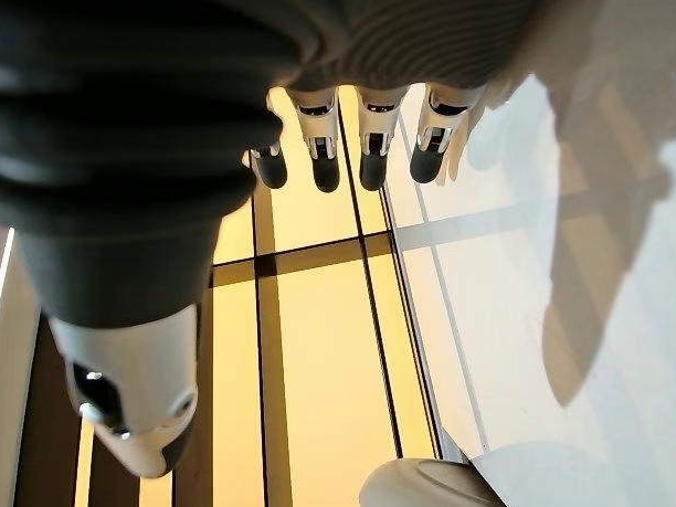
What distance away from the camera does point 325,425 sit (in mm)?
647

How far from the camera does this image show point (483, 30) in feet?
0.258

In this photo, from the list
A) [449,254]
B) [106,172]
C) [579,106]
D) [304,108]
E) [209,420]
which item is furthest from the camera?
[209,420]

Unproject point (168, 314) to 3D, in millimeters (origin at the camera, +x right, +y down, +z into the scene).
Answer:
(-32, 11, 64)

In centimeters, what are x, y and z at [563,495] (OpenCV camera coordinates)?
(7.8, 8.3, 11.8)

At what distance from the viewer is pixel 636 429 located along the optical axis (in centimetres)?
7.2

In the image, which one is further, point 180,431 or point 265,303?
point 265,303

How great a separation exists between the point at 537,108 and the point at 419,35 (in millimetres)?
34

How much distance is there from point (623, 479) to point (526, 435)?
71 millimetres

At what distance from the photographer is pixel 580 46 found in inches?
2.68

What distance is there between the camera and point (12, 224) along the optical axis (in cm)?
5.1

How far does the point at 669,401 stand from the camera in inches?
2.41

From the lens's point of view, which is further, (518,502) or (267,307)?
(267,307)

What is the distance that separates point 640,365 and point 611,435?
1.07 inches

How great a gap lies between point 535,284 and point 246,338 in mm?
697

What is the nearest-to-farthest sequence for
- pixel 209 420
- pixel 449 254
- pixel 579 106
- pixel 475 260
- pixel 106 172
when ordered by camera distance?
pixel 106 172
pixel 579 106
pixel 475 260
pixel 449 254
pixel 209 420

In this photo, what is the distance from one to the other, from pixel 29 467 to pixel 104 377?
0.920m

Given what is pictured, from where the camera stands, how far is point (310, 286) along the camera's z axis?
2.478ft

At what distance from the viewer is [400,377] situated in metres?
0.655

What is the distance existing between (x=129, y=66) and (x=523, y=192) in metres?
0.099

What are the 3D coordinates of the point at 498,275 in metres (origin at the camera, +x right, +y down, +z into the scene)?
(0.063, 0.009, 0.140)

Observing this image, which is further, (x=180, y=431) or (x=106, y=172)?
(x=180, y=431)

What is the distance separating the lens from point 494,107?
109 mm
